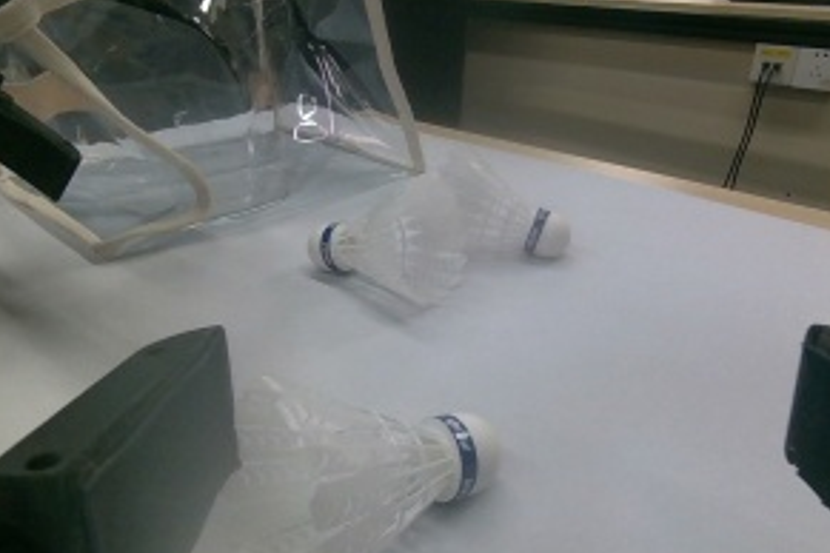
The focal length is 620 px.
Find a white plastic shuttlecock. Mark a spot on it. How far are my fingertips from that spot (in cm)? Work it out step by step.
Where the fingertips would meet: pixel (504, 345), depth ≈ 11.2 cm
White plastic shuttlecock: pixel (343, 471), depth ≈ 14.4 cm
Ahead = object depth - fingertip depth = 14.4 - 11.2 = 3.2 cm
Right of the fingertips ≈ -3.5 cm
Down from the fingertips ≈ 3.1 cm
Straight-line distance = sqrt(ahead^2 + right^2 + down^2) = sqrt(3.2^2 + (-3.5)^2 + 3.1^2) = 5.7 cm
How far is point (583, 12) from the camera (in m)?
1.667
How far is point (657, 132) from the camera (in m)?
1.665
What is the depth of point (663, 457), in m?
0.211
